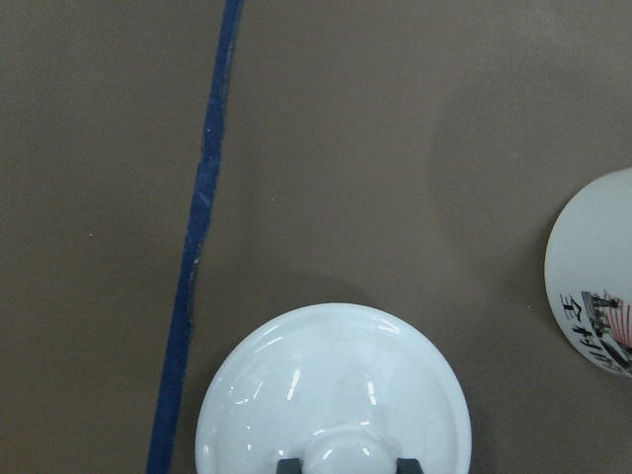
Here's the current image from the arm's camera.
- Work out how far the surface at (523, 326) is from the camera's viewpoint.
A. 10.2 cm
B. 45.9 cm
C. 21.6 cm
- C.
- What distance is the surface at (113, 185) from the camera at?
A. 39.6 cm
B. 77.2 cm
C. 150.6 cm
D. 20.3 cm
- D.
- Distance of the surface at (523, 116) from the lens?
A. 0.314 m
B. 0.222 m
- B.
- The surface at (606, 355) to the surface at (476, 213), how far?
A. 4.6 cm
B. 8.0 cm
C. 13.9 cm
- B.
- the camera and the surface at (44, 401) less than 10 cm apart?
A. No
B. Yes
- A.
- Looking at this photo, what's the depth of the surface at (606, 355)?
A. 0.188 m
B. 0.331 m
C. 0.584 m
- A.
